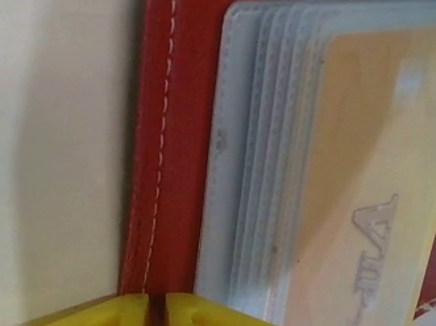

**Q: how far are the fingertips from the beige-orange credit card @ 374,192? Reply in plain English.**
Looks like 0.051 m.

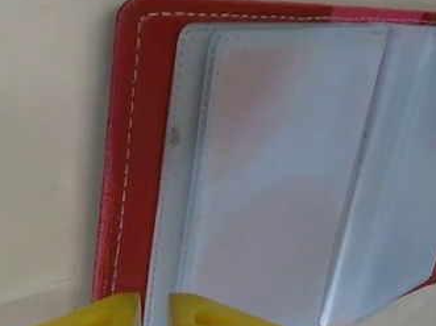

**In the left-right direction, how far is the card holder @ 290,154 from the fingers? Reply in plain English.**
Estimate: 0.032 m right.

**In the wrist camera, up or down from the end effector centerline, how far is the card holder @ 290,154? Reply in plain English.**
A correction of 0.014 m up.

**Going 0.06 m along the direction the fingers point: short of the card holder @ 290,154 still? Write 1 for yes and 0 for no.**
0

